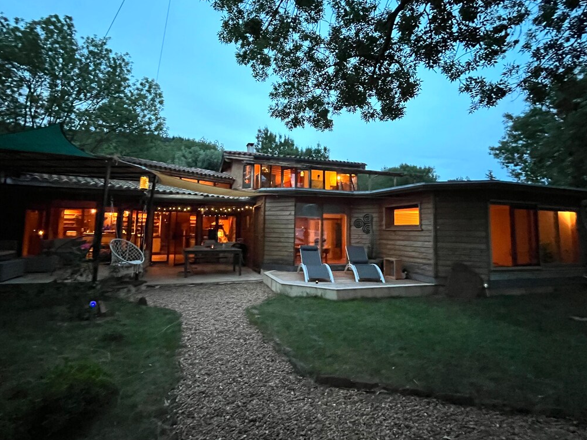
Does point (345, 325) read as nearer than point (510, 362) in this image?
No

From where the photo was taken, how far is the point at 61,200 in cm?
846

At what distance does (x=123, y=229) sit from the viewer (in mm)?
9560

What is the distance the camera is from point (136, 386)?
272 centimetres

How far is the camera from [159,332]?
419cm

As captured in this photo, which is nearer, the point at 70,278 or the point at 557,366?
the point at 557,366

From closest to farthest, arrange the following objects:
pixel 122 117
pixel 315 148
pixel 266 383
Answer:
pixel 266 383 → pixel 122 117 → pixel 315 148

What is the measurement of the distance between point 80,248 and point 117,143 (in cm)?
1116

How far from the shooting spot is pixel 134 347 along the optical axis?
11.8 ft

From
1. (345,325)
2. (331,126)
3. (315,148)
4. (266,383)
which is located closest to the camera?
(266,383)

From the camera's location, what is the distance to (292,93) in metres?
5.47

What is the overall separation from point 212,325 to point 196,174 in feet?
35.0

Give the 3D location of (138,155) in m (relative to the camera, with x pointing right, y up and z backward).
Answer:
(-9.50, 4.01, -16.33)

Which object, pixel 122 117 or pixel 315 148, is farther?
pixel 315 148

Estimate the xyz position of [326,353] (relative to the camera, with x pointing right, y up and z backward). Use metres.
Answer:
(0.39, -1.64, -3.62)

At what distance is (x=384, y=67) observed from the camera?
16.0 feet

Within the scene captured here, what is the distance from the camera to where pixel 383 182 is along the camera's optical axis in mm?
31562

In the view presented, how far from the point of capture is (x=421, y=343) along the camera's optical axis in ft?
13.4

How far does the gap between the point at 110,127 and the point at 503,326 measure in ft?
55.1

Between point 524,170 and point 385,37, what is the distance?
54.9 feet

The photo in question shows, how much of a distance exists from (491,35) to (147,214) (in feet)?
29.4

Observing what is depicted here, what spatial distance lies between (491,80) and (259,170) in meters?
10.8

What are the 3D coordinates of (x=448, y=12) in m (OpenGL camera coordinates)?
(2.34, 3.16, -4.23)
